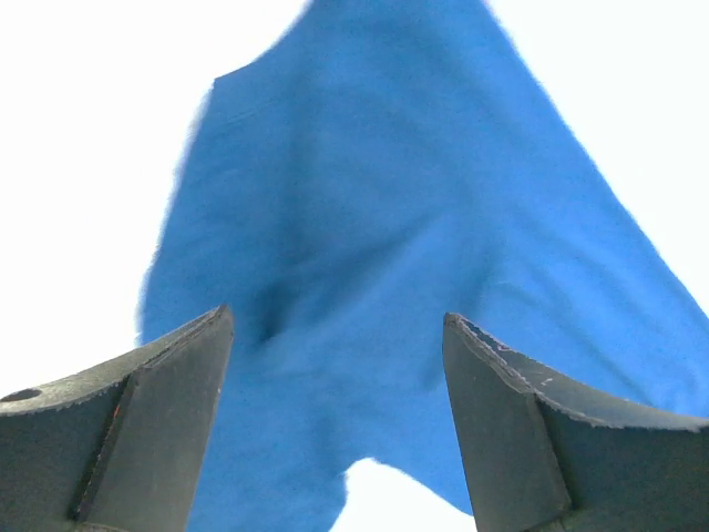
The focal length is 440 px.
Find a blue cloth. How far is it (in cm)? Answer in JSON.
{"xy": [384, 177], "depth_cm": 27.5}
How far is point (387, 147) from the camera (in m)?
0.270
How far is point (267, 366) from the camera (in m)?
0.293
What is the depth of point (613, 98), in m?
0.320
